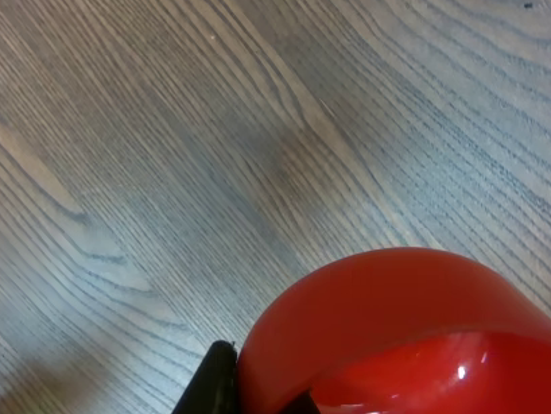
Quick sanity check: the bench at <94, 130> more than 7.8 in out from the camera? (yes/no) Yes
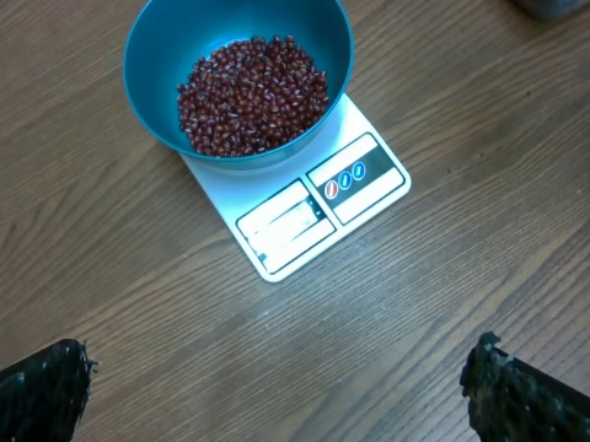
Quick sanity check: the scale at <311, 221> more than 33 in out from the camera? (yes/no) No
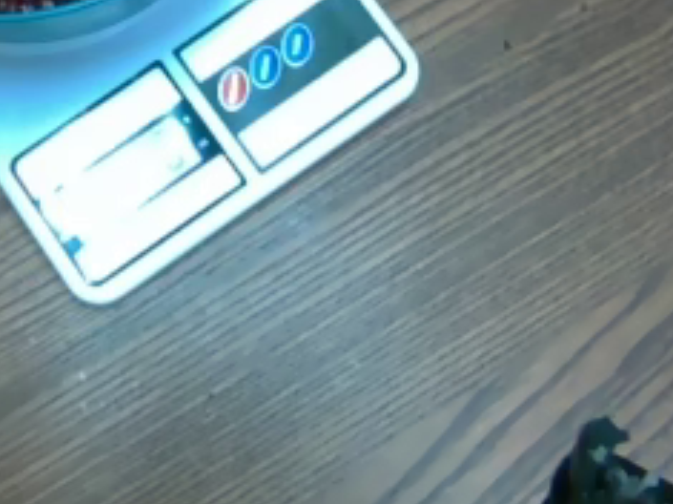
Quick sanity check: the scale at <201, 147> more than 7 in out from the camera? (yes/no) Yes
